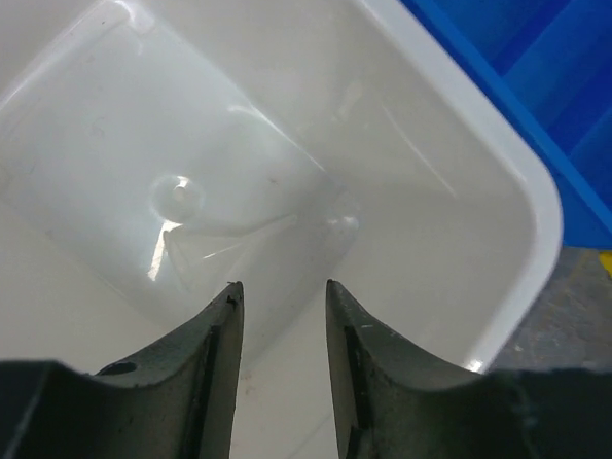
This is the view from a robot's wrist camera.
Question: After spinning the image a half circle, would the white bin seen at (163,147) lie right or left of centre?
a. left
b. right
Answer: b.

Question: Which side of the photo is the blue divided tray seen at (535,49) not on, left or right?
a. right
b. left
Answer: b.

